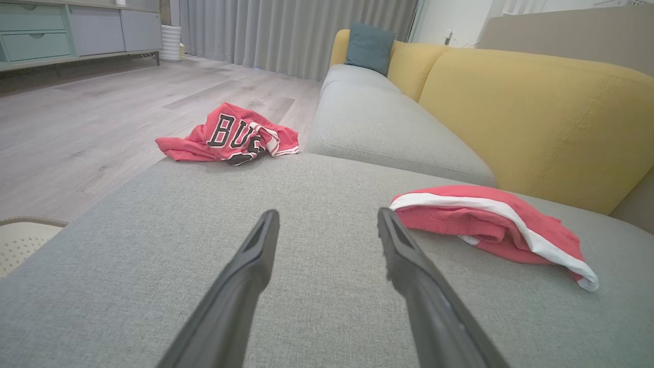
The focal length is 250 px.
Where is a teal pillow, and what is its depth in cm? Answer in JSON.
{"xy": [371, 40], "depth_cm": 246.5}
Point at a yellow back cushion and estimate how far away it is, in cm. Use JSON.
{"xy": [550, 114], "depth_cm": 62.2}
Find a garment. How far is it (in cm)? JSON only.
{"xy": [237, 134], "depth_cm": 39.7}
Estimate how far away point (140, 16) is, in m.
2.116
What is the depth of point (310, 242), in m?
0.278
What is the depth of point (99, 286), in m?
0.203
